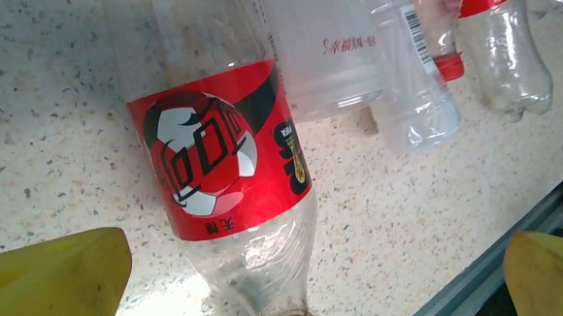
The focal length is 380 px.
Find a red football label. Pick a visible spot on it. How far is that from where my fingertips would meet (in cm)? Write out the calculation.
Where the fingertips would meet: at (315, 250), depth ≈ 9.3 cm
Red football label: at (218, 137), depth ≈ 14.8 cm
Forward = object depth - fingertip depth = 14.8 - 9.3 = 5.5 cm
Right of the fingertips ≈ -3.7 cm
Down from the fingertips ≈ -2.4 cm
Straight-line distance = √(forward² + right² + down²) = √(5.5² + (-3.7)² + (-2.4)²) = 7.0 cm
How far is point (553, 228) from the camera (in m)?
0.465
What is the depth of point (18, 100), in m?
0.165
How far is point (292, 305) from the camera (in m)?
0.184
